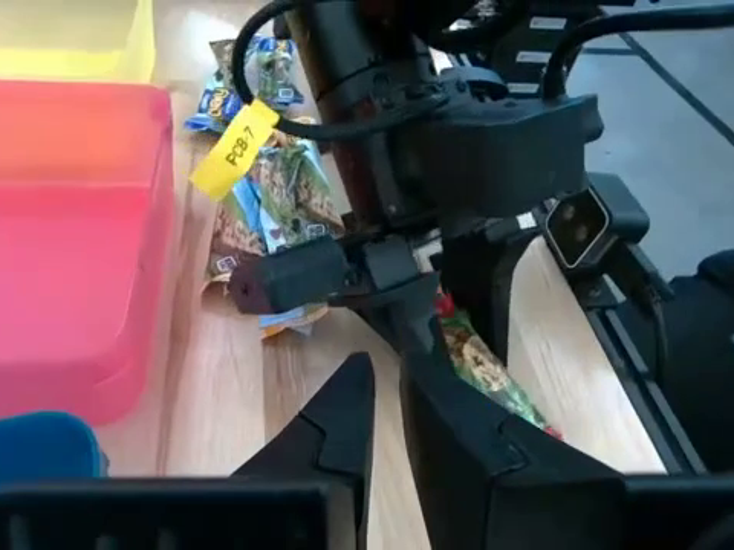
Relative to the camera, point (613,338) sits at a depth of 285 mm.
Point (679,416) and point (613,338) are 49 mm apart.
Comparing point (97,310) with point (279,462), the object at greater depth is point (97,310).
Measured from the camera, the farther of point (419,456) and point (42,158) is point (42,158).
In camera coordinates, point (679,416) has a depth of 256 mm.
The distance between the lens and point (617,358) is 276 mm.
